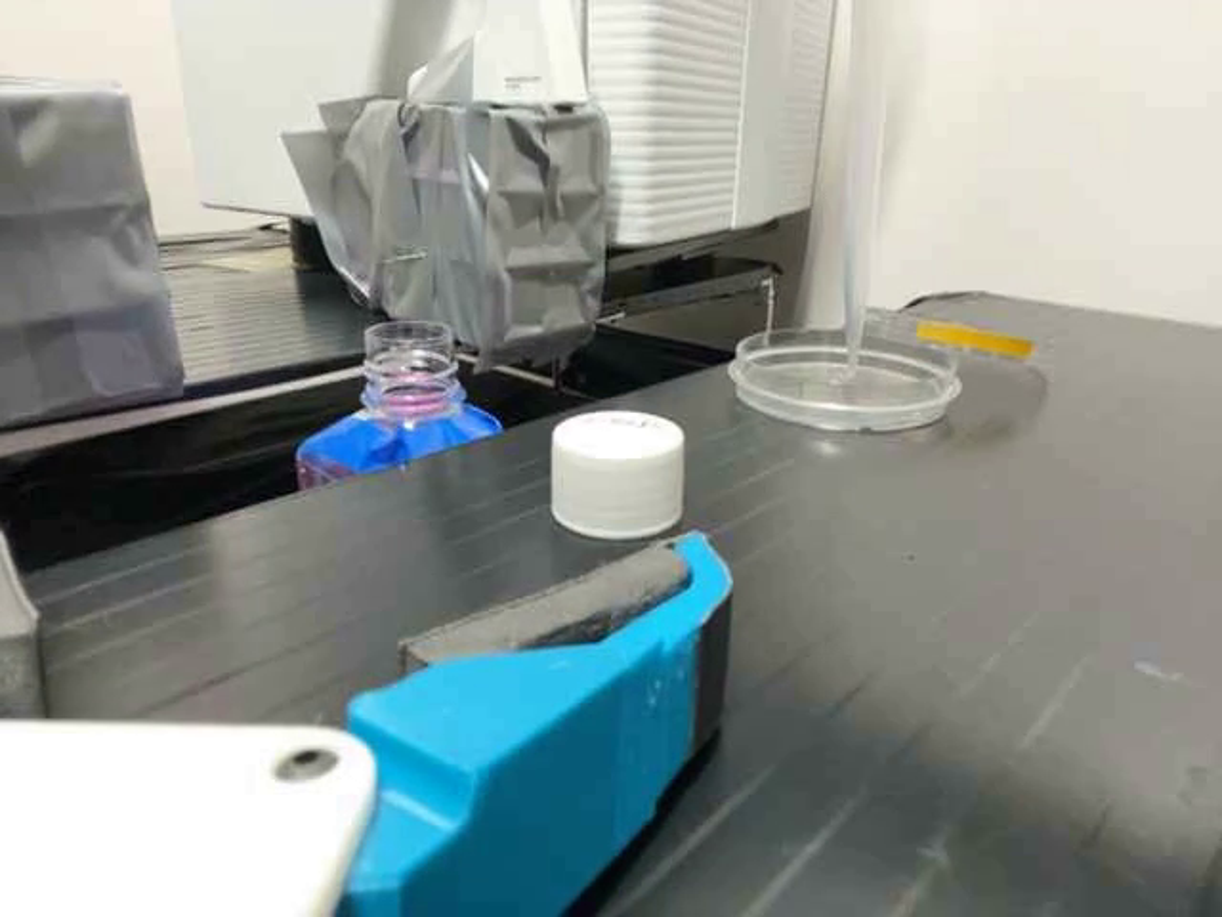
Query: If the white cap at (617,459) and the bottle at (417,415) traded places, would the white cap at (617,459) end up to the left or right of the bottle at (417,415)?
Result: left
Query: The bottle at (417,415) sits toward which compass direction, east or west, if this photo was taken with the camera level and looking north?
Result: west
